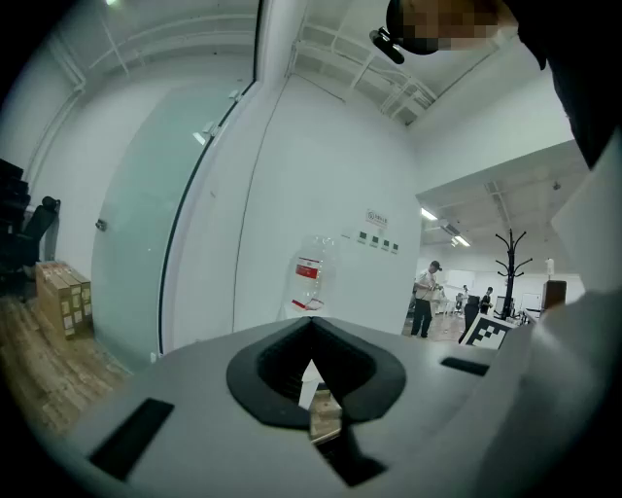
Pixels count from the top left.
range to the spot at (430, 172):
51.9 inches
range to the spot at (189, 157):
22.9 inches
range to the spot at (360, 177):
47.6 inches
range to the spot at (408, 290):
52.3 inches
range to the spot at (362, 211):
47.0 inches
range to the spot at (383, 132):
54.1 inches
